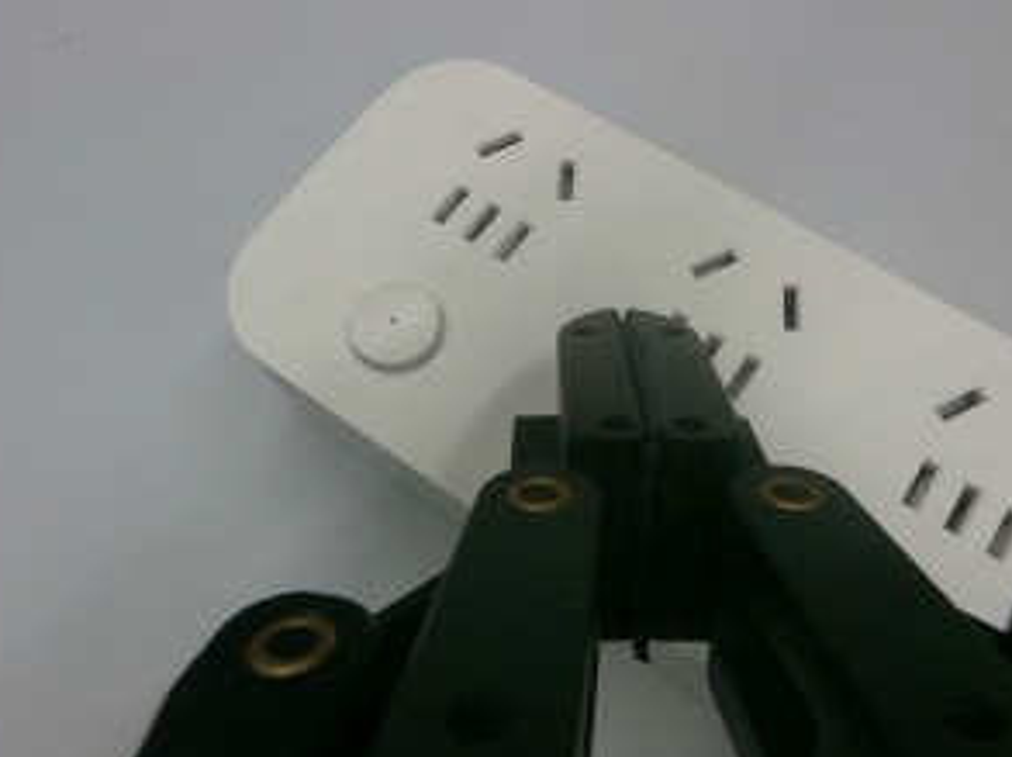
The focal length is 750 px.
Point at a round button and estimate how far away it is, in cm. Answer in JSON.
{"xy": [398, 330], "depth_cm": 11.4}
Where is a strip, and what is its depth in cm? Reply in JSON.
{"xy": [906, 364], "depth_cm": 11.2}
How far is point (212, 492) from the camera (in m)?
0.140
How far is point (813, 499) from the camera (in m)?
0.076
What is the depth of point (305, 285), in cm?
11.9
